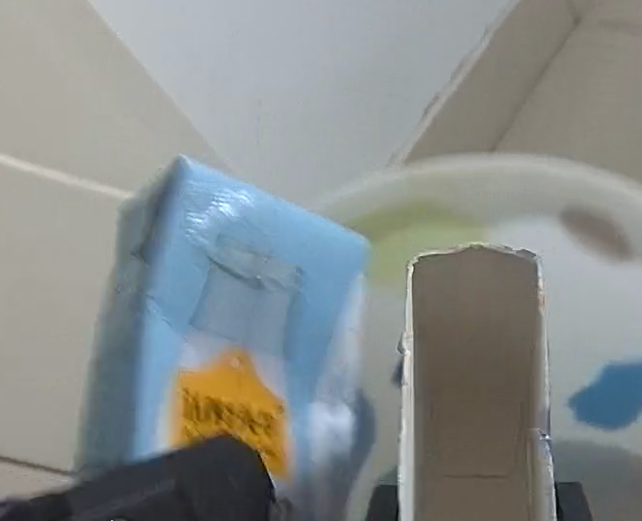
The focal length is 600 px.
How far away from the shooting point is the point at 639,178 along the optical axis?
49.7 centimetres

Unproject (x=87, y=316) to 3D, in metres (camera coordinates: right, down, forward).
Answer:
(-0.112, 0.024, 0.279)

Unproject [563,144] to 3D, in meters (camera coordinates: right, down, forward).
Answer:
(0.234, -0.118, 0.570)

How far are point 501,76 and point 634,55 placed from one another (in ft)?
0.486

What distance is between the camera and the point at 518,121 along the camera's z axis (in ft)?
2.042

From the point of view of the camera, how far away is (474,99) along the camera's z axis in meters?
0.585

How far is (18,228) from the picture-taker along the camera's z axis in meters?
0.252

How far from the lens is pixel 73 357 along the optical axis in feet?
0.906

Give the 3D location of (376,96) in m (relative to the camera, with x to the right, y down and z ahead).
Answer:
(0.043, -0.139, 0.515)

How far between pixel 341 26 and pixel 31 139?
294mm

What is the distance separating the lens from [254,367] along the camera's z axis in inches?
5.68

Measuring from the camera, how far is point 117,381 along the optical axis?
14.6 cm

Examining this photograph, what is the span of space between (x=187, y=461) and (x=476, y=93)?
540 millimetres

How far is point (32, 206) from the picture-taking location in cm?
25.5

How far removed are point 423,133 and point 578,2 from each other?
291 millimetres

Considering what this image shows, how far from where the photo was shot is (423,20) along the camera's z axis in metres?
0.524
